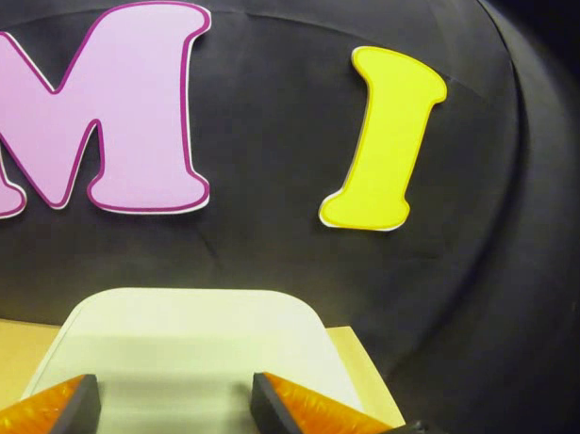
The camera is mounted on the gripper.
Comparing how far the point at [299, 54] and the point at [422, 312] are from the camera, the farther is the point at [422, 312].
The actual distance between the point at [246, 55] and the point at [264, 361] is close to 32.5 cm.
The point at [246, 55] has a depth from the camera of 28.7 cm.
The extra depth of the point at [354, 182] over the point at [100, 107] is 14.2 cm.
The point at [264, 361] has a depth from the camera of 18.4 cm.
